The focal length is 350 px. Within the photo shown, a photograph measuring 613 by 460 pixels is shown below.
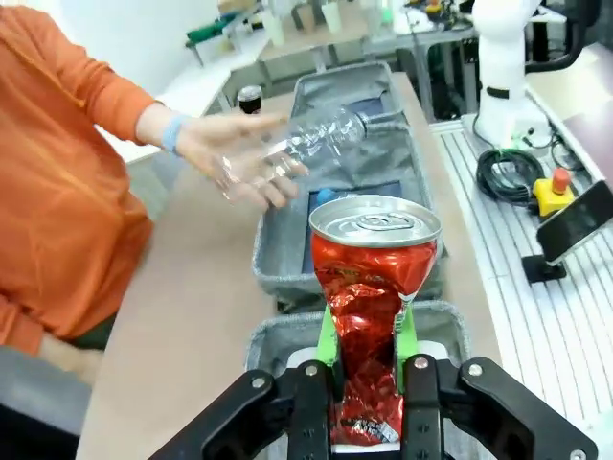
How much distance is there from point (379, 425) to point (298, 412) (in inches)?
2.22

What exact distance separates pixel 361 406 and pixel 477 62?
191.5cm

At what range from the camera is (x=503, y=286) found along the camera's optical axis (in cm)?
53.6

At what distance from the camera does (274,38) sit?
1689mm

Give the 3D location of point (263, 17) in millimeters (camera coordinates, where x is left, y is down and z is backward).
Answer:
(290, -1465, -2010)

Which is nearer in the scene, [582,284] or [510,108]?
[582,284]

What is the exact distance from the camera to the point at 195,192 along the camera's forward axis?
0.738m

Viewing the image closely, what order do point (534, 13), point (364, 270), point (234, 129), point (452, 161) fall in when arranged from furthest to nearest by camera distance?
1. point (534, 13)
2. point (452, 161)
3. point (234, 129)
4. point (364, 270)

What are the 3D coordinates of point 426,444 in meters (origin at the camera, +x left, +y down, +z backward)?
(-0.030, 0.052, -0.072)

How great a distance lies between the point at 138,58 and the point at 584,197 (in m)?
2.323

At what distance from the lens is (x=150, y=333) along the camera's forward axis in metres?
0.504

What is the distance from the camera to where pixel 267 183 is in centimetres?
42.6

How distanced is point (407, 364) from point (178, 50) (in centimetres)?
265.6

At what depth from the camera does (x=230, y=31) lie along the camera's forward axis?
1.720 meters

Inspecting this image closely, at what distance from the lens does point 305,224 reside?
547 millimetres

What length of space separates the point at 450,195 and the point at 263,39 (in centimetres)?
187.2

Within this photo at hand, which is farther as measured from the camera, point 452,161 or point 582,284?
point 452,161

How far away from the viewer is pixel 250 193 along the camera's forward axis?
0.423m

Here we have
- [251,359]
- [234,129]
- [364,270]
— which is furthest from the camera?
[234,129]

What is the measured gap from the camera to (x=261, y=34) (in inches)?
79.63

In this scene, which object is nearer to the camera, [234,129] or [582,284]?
[234,129]

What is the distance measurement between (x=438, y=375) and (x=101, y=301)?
64.0 centimetres

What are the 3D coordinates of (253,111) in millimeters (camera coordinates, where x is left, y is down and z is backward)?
(120, -277, -739)
